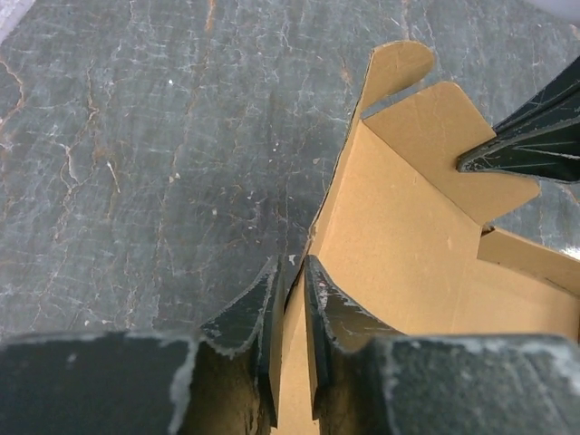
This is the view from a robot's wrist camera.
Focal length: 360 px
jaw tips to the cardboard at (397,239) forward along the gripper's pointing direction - 6.6 cm
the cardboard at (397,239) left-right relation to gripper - Right
